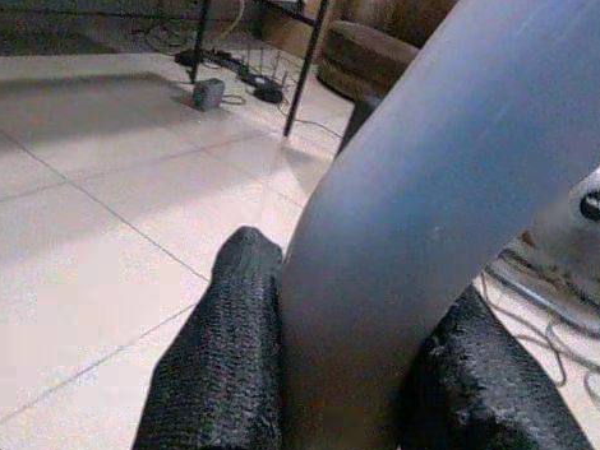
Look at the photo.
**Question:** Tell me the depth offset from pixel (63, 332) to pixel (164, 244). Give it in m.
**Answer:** Pixel (164, 244) is 0.302m farther back.

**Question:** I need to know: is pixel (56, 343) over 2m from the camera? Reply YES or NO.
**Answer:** NO

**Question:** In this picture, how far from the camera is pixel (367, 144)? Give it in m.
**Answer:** It's about 0.066m away.

